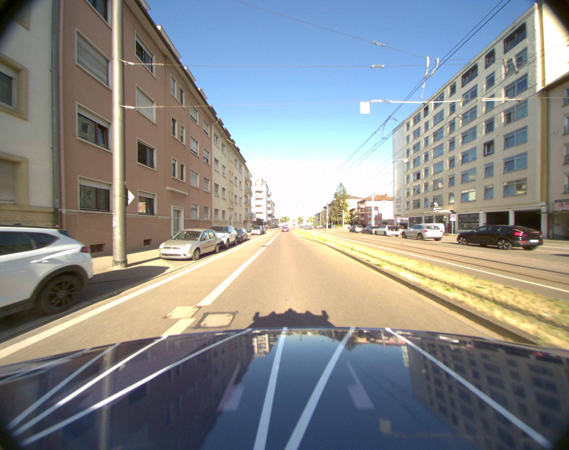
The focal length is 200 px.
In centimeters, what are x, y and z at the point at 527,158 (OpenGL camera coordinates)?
(2592, 738, -2140)

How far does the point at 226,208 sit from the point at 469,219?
35.1m

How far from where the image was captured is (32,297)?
10.8 feet

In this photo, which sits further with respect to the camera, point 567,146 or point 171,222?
point 567,146

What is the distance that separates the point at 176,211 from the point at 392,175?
49002 millimetres

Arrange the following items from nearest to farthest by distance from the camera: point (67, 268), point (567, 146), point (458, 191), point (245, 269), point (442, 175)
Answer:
point (67, 268) < point (245, 269) < point (567, 146) < point (458, 191) < point (442, 175)

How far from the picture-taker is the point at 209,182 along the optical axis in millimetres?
22568

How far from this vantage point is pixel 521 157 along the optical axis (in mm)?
22447

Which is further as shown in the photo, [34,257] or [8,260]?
[34,257]

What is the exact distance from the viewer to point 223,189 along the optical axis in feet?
91.2

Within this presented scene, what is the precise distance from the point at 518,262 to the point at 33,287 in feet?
51.6

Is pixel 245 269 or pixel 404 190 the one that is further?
pixel 404 190

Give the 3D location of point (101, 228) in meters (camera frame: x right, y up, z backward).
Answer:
(-8.76, -0.08, -9.49)

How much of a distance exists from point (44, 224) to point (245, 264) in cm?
741

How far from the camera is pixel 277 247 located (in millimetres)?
15070

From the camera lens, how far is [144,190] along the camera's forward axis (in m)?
12.3

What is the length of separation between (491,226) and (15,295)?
130 ft

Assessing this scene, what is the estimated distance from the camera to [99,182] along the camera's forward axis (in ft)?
30.9

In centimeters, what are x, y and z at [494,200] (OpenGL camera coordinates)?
(2596, 329, -2484)

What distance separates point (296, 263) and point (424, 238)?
1655 cm

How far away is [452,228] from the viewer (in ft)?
94.1

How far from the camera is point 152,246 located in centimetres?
1302

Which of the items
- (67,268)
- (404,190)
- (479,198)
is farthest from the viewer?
(404,190)
